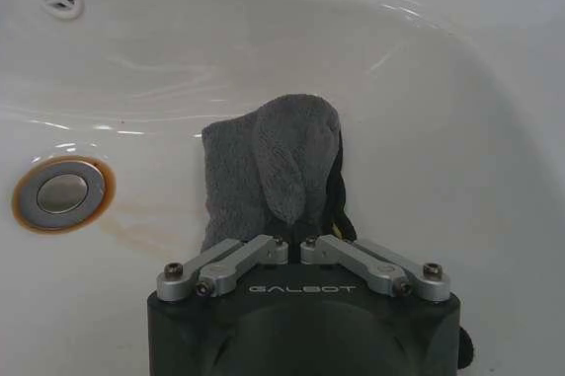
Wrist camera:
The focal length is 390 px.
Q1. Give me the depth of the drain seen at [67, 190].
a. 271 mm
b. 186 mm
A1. a.

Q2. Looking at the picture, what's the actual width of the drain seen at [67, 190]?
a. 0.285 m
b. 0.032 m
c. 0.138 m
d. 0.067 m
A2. d.

